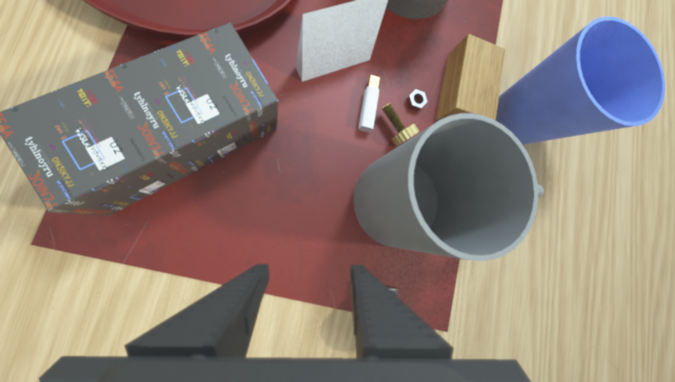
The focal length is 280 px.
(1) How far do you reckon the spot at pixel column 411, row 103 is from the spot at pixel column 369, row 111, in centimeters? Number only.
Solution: 4.6
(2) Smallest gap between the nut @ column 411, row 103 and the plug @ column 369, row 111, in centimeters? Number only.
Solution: 3.1
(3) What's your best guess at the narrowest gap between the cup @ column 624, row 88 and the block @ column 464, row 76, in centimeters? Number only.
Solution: 1.7
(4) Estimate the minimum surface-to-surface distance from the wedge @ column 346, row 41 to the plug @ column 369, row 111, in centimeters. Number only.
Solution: 1.9
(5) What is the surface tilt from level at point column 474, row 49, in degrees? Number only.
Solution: 0
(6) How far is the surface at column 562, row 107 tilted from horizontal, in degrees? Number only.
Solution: 82
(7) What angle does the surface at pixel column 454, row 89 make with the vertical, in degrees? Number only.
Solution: 0
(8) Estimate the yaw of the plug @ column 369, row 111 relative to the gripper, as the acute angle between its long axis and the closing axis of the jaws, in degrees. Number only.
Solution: 80
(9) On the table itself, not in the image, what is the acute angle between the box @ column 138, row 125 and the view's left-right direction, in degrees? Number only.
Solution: 32
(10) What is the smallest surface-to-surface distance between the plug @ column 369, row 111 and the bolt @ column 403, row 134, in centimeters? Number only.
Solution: 0.5
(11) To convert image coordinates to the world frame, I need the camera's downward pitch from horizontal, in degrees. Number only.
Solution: 75
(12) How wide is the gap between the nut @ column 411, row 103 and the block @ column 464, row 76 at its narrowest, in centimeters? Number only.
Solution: 1.6
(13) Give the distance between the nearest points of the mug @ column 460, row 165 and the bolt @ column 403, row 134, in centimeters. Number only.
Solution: 0.7
